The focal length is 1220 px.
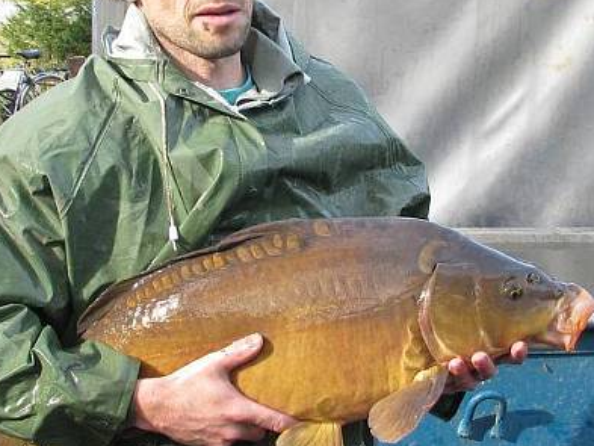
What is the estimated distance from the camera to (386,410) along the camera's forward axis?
211 centimetres

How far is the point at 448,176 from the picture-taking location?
19.1 feet

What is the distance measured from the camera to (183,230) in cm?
220

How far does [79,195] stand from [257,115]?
39 centimetres

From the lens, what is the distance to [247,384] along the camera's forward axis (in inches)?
82.9

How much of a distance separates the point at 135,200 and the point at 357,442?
0.66 metres

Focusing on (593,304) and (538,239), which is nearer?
(593,304)

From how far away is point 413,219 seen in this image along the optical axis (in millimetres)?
2267

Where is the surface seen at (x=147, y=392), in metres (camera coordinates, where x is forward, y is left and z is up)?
(2.06, 0.25, -0.29)

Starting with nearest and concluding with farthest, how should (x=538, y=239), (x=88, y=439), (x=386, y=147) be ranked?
(x=88, y=439) < (x=386, y=147) < (x=538, y=239)

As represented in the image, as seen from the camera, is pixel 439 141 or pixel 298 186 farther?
pixel 439 141

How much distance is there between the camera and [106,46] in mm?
2382

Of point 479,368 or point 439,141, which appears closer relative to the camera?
point 479,368

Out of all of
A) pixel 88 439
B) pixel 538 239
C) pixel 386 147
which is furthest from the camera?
pixel 538 239

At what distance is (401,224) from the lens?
7.37ft

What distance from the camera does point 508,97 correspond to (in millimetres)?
5842

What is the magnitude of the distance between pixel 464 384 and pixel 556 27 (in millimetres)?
3907

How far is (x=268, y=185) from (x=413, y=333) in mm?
384

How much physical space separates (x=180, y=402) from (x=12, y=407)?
278mm

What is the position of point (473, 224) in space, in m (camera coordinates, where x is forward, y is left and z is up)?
(5.81, -0.84, -0.01)

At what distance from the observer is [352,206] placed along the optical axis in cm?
244

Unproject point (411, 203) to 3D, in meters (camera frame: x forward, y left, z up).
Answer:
(2.54, -0.24, 0.04)

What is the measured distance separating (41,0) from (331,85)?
2017 cm
